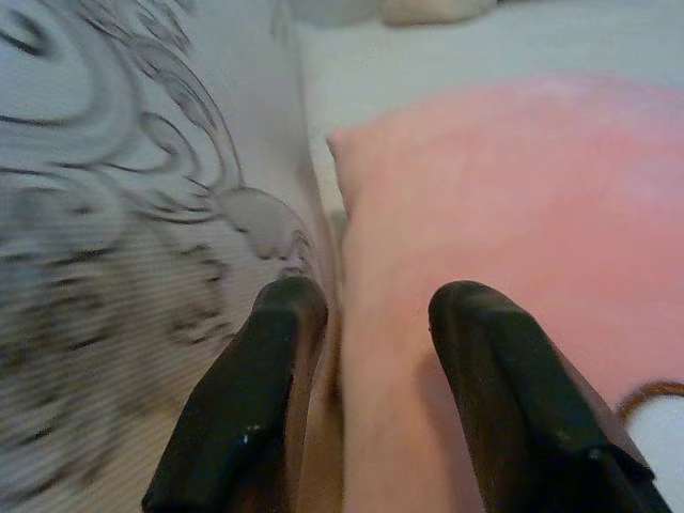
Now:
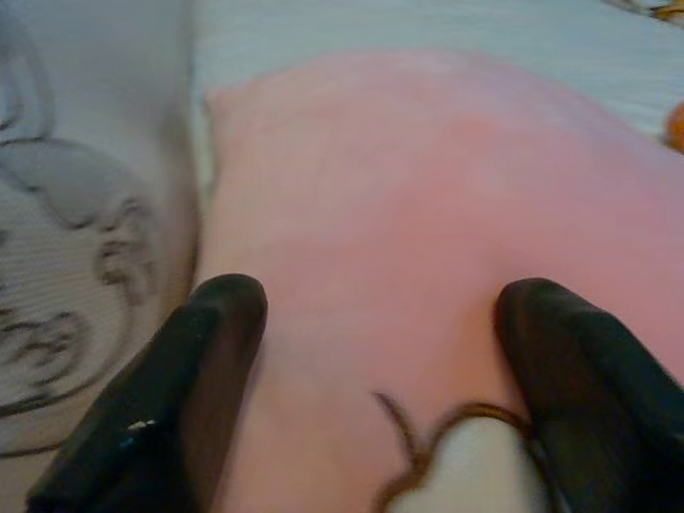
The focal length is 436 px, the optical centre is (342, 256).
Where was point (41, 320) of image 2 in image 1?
hidden
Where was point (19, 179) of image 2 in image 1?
[232, 222]
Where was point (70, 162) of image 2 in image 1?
[256, 206]
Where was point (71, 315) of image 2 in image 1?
hidden
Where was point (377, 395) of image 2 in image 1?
hidden
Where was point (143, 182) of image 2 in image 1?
[299, 216]
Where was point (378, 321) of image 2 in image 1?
hidden
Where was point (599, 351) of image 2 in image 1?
on the gripper
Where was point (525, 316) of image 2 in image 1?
on the gripper
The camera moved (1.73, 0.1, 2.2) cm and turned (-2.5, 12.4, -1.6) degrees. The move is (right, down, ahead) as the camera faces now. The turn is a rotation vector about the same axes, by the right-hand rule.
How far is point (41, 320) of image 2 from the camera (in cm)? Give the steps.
In image 1: hidden, so can't triangulate
Estimated depth ≈ 10.6 cm
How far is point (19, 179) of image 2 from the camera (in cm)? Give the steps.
In image 1: (232, 222)
Lens distortion: small
With the camera's turn undone = (232, 222) rotated by (2.5, -12.4, 1.6) degrees = (125, 194)
Shift in x = 125 - 19 = 106 px
Pixels from centre = 125 - 342 = -217 px
Depth = (focal length × move right - pixels from centre × move ahead) / shift = (436 × 1.73 - (-217) × 2.2) / 106 = (754.28 - (-477.4)) / 106 = 1231.68 / 106 = 11.6 cm
